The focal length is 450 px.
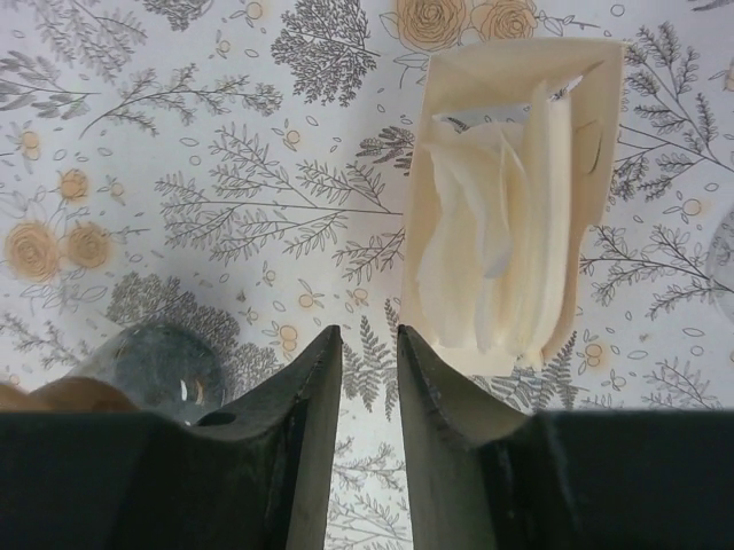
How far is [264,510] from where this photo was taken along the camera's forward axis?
0.194ft

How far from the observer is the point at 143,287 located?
28.6 centimetres

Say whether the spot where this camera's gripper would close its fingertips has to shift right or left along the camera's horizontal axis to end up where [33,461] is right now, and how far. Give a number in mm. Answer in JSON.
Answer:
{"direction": "left", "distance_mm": 23}

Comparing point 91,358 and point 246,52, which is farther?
point 91,358

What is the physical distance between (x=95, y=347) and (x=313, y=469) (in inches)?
10.75

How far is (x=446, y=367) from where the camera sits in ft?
0.344

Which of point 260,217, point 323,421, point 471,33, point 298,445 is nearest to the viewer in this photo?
point 298,445

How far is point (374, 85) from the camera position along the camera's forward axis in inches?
9.83

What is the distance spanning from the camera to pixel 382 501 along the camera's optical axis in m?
0.292

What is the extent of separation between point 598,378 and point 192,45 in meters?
0.306

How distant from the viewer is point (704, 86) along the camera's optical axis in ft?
0.756

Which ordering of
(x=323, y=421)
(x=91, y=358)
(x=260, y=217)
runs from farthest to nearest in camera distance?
1. (x=91, y=358)
2. (x=260, y=217)
3. (x=323, y=421)

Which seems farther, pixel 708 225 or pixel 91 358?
pixel 91 358

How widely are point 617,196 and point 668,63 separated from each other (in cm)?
7.1

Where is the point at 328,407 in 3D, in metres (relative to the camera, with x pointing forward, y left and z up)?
(0.112, 0.011, -0.032)

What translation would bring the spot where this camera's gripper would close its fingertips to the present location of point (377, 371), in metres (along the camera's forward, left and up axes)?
(0.128, -0.006, -0.037)

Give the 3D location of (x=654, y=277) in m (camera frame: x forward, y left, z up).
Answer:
(0.249, -0.158, 0.001)

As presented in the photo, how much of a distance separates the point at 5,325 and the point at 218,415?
31.8 centimetres

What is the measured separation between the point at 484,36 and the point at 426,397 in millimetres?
220

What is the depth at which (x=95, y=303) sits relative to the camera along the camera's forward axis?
11.52 inches

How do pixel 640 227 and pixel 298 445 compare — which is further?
pixel 640 227

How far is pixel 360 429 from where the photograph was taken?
0.285m

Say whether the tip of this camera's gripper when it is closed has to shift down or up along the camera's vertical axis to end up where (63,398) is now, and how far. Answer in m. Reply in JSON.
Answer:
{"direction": "down", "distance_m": 0.033}

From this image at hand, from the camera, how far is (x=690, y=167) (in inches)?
9.35

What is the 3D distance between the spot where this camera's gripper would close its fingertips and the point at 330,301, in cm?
12.7

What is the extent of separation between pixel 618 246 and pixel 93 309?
12.85 inches

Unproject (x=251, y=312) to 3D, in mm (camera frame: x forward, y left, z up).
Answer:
(281, 75, -20)
